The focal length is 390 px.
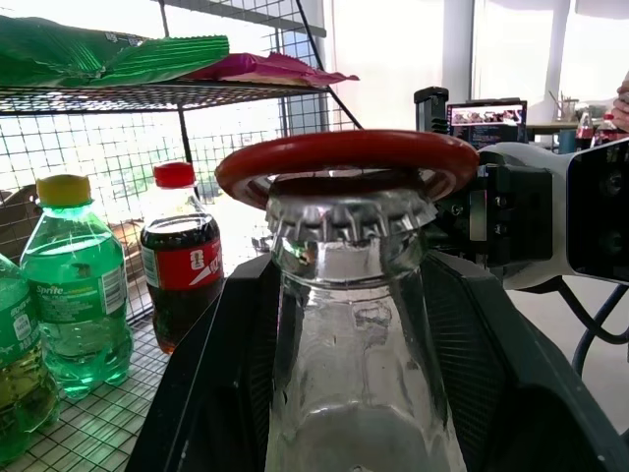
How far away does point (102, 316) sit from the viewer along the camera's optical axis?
27.0cm

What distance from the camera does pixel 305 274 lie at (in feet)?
0.255

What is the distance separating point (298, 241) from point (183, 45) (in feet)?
0.472

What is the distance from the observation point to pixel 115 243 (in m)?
0.280

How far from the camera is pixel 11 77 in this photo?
0.120 meters

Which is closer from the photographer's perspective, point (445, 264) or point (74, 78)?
point (445, 264)

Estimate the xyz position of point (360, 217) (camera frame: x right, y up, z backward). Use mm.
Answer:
(8, 4, -70)

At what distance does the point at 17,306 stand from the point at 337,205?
0.794 feet

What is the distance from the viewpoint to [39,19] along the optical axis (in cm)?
14.2

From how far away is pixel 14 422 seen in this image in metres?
0.229

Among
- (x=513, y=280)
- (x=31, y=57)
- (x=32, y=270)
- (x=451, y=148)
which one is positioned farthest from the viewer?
(x=32, y=270)

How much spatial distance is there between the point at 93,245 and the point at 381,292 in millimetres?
246

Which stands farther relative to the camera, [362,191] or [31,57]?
[31,57]

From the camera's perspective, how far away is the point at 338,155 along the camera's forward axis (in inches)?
2.48

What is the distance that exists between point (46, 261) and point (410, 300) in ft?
0.833

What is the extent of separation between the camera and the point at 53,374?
0.885 feet

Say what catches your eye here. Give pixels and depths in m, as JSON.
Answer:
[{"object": "metal crown cap", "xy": [351, 214], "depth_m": 0.069}]

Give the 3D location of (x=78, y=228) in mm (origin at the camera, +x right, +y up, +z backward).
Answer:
(-159, 6, -257)
